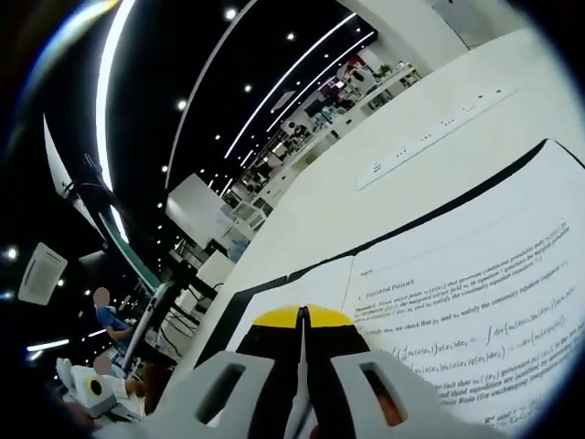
How far into the scene is the surface at (x=303, y=91), counting from the camera?
[a] 9.3 feet [b] 16.9 feet
-> [b]
How far into the scene is the surface at (x=178, y=139), counting from the camera?
[a] 44.2 feet [b] 20.9 feet [c] 4.7 feet [d] 9.9 feet
-> [d]
How far into the scene is the surface at (x=317, y=127), counting from the camera?
[a] 16.6 feet [b] 8.8 feet
-> [a]
